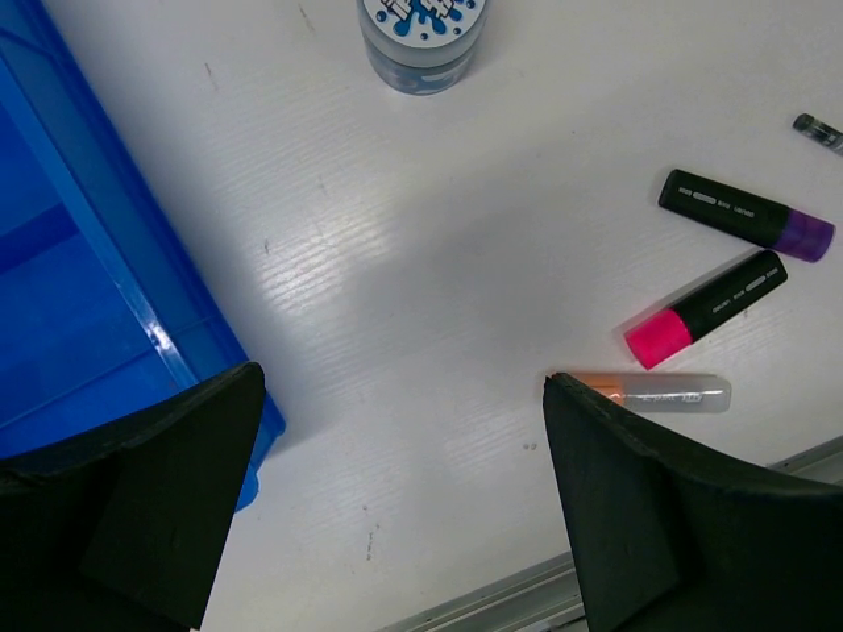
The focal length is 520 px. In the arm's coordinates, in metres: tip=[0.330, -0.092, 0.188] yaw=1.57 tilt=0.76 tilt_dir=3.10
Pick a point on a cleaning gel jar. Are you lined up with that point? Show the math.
Cleaning gel jar: pixel (419, 40)
Where the gripper would land if it went straight down: (402, 312)
Error right in the image ≈ 0.007 m
Error up in the image ≈ 0.134 m
Image right, in the arm's axes = (cos(yaw), sin(yaw)) = (cos(1.57), sin(1.57)) = (0.001, 1.000)
Image up, in the arm's axes = (-sin(yaw), cos(yaw)) = (-1.000, 0.001)
Move = error right × image right + error up × image up = 0.007 × (0.001, 1.000) + 0.134 × (-1.000, 0.001) = (-0.134, 0.007) m
Target = tip + move = (0.330, -0.092) + (-0.134, 0.007) = (0.196, -0.085) m
Distance to move = √((-0.134)² + 0.007²) = 0.134 m
Lined up (within 0.02 m)? 0.134 ≥ 0.02, so no
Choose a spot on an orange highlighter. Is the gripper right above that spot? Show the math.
Orange highlighter: pixel (646, 394)
Where the gripper would land if it went straight down: (402, 312)
Error right in the image ≈ 0.154 m
Error up in the image ≈ -0.050 m
Image right, in the arm's axes = (cos(yaw), sin(yaw)) = (cos(1.57), sin(1.57)) = (0.001, 1.000)
Image up, in the arm's axes = (-sin(yaw), cos(yaw)) = (-1.000, 0.001)
Move = error right × image right + error up × image up = 0.154 × (0.001, 1.000) + (-0.050) × (-1.000, 0.001) = (0.050, 0.154) m
Target = tip + move = (0.330, -0.092) + (0.050, 0.154) = (0.380, 0.062) m
Distance to move = √(0.050² + 0.154²) = 0.162 m
Lined up (within 0.02 m)? 0.162 ≥ 0.02, so no
